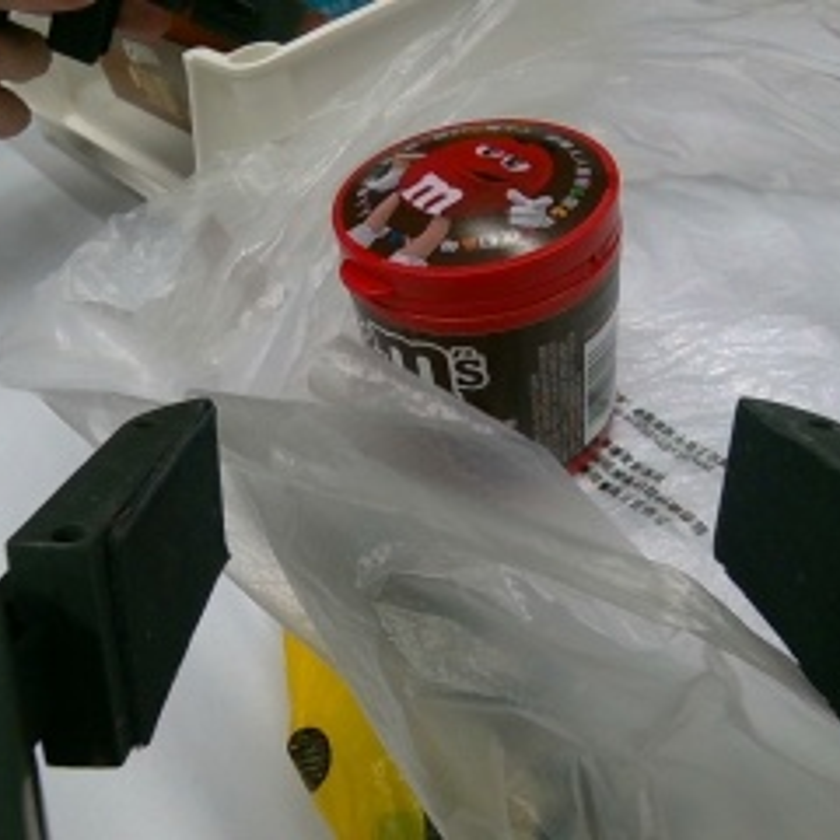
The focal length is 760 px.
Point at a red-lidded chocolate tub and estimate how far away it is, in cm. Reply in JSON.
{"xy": [477, 264], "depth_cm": 15.0}
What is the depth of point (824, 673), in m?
0.082
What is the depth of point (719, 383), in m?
0.213
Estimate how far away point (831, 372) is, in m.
0.208
